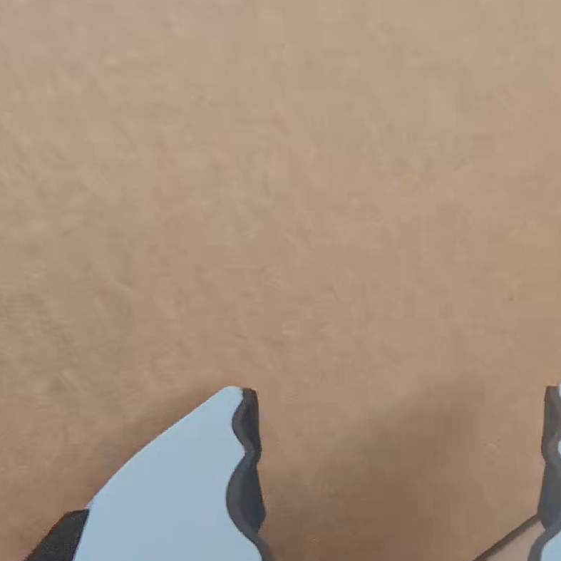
If you stretched a string from the point at (57, 98) straight to the point at (149, 137), how long would it be, in centimeters?
roughly 1.9 cm
The point at (149, 137) closer than the point at (510, 27)?
yes
Work out how far the point at (390, 170) is from the camera's viewpoint. Give it in centimeters.
roughly 16.9 cm
distance from camera to the point at (57, 98), in centimeters?
roughly 15.3 cm
Compute the norm of the vector from the point at (510, 27) to the point at (212, 124). Give it in centimeters.
roughly 9.4 cm
Along the viewing direction, how far away is the point at (284, 451), in centimeters?
roughly 15.5 cm
Camera distance of the point at (36, 373), in centimeters?
roughly 14.5 cm
